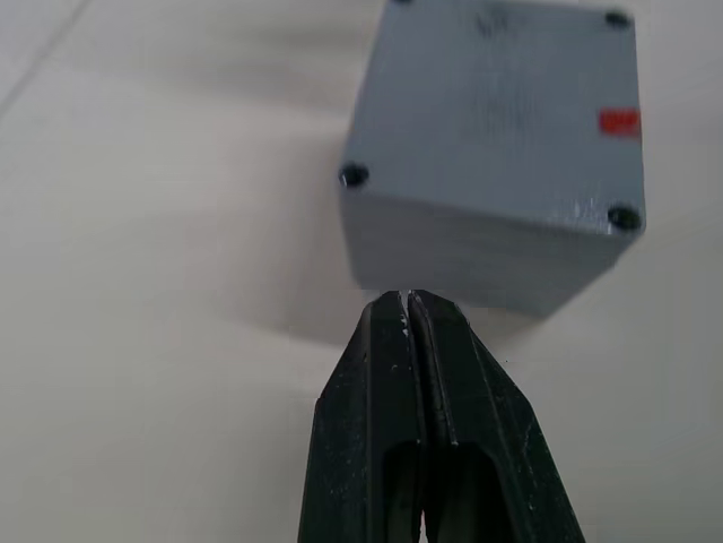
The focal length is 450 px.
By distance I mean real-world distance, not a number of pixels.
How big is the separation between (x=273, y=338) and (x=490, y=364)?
93 mm

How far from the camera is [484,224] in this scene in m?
0.11

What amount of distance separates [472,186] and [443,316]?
0.04 m

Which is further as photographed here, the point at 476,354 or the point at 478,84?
the point at 478,84

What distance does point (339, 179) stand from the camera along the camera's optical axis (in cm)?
11.1

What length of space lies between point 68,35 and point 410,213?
217mm

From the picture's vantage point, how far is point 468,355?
6.8 centimetres

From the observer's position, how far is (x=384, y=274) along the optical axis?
0.14 m

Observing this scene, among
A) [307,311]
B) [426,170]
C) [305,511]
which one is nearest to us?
[305,511]

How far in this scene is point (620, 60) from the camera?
12.7 cm

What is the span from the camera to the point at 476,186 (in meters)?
0.11

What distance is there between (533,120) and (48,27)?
24.3 centimetres

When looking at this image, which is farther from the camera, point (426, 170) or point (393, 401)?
point (426, 170)

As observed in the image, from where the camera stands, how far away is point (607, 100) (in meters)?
0.12

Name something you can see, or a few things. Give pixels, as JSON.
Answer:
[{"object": "grey box", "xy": [475, 255]}]

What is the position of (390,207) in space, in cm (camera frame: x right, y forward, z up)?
(0.8, 11.3, 1.5)

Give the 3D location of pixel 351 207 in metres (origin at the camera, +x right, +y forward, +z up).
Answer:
(-0.002, 0.116, 0.015)

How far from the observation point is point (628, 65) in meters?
0.13
